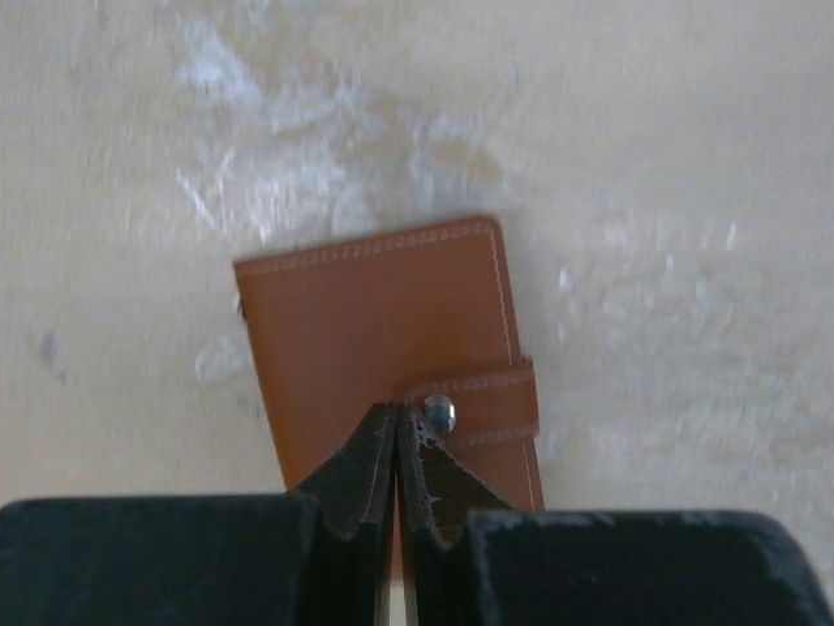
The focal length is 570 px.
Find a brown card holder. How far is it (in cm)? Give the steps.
Location: (379, 316)
Edge pixels: (266, 407), (524, 359)
Size in the image = √((524 − 266)² + (407 − 359)²) = 262 px
Physical size ≈ 7.8 cm
Distance = focal length × physical size ÷ size in the image = 570 × 7.8 ÷ 262 = 17.0 cm
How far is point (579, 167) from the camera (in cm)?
16.1
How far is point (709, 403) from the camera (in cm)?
17.1
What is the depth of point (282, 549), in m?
0.032
